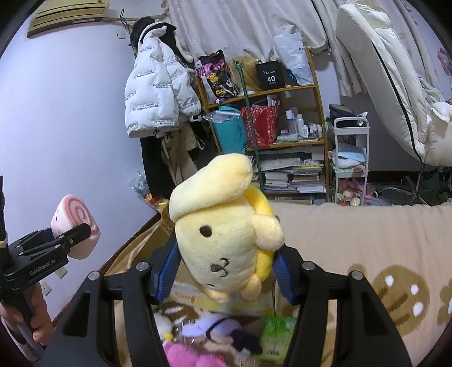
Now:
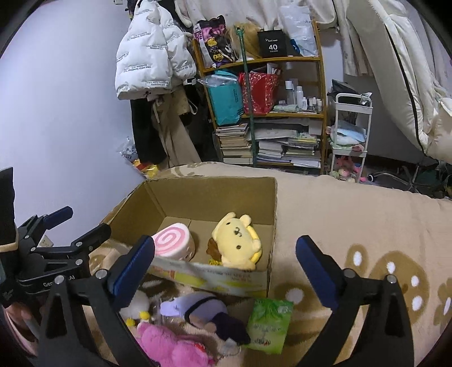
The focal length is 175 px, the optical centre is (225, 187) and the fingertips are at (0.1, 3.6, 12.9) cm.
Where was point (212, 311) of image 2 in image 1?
[229, 328]
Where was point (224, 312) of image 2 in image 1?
[239, 328]
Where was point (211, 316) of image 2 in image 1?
[229, 332]
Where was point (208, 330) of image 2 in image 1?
[226, 343]
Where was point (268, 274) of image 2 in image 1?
[272, 294]
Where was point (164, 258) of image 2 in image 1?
[185, 284]
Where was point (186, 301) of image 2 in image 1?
[206, 321]
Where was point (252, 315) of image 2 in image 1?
[264, 331]
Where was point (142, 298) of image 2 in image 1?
[166, 322]
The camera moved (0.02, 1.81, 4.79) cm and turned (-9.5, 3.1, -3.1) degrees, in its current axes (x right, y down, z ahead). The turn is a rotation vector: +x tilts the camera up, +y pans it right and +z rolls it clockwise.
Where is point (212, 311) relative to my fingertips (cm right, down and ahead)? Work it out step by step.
Match in image 1: (229, 328)
Lens distortion: too large to triangulate
Depth ≈ 16.6 cm
Right of the camera ≈ -1.5 cm
Down from the camera ≈ 14.6 cm
Offset = (right, down, depth) - fingertips = (-1.5, 14.6, 16.6) - (0.1, 3.6, 12.9) = (-1.6, 11.0, 3.7) cm
Between the fingers? no
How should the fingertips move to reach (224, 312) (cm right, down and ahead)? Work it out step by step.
Match in image 1: (239, 328)
Lens distortion: too large to triangulate
Depth ≈ 17.5 cm
Right of the camera ≈ -0.1 cm
Down from the camera ≈ 15.3 cm
Offset = (right, down, depth) - fingertips = (-0.1, 15.3, 17.5) - (0.1, 3.6, 12.9) = (-0.2, 11.7, 4.6) cm
Between the fingers? no
